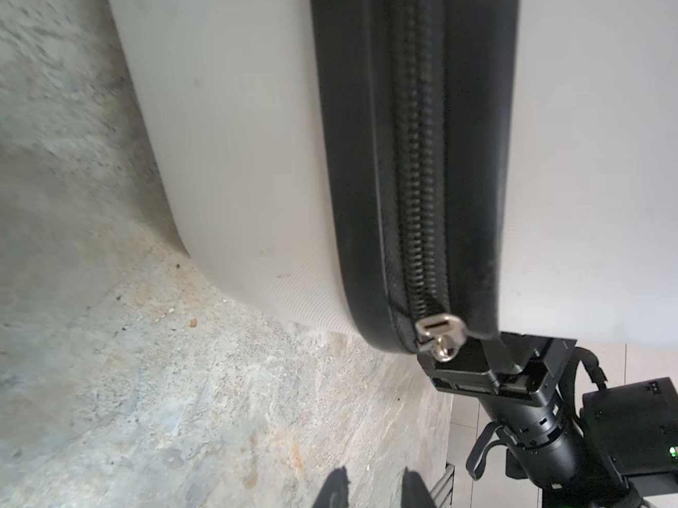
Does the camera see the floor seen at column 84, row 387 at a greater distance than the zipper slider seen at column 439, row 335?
Yes.
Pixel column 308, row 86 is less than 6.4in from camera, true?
Yes.
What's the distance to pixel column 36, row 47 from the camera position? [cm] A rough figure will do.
12cm.
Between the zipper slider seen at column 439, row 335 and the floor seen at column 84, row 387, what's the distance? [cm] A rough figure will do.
12cm.
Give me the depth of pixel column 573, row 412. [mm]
241mm.
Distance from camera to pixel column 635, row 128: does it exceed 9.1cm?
No.
